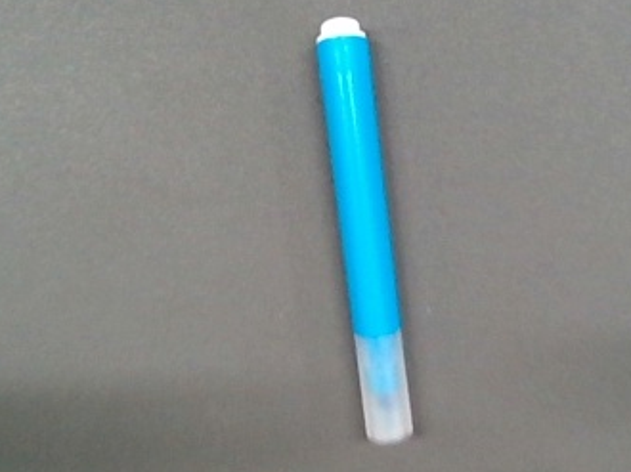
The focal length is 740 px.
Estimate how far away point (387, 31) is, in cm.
23.0
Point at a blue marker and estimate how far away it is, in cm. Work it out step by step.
Pixel: (345, 56)
Edges: (339, 17), (389, 442)
Size in pixels = sqrt((389 - 339)^2 + (442 - 17)^2) = 428 px
Real size: about 13.4 cm
Distance from the camera = focal length * real size / size in pixels = 740 * 13.4 / 428 = 23.2 cm
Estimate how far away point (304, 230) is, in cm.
23.9
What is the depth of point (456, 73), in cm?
23.1
